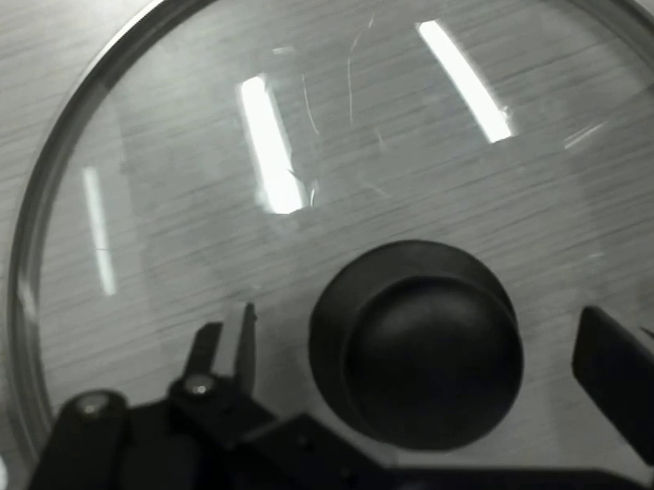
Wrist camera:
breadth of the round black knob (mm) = 56
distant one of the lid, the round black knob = lid
